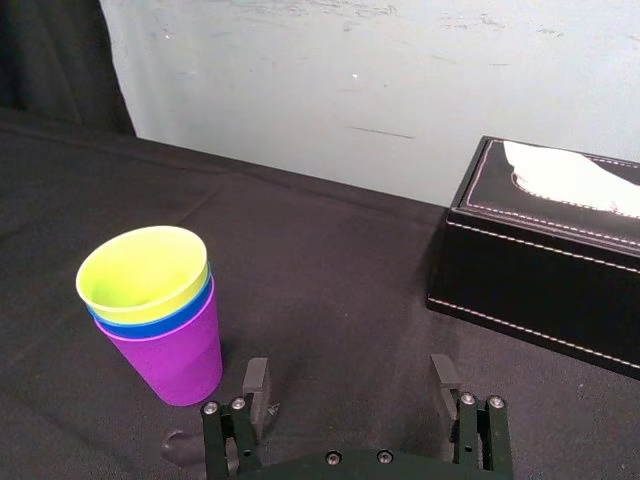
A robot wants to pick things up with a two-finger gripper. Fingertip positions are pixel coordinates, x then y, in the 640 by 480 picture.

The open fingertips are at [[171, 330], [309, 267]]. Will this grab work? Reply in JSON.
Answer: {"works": false, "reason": "finger_hits_object"}

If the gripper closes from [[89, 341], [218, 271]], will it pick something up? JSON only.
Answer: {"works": true}

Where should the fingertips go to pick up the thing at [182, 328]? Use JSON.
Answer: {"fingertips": [[75, 334], [230, 273]]}

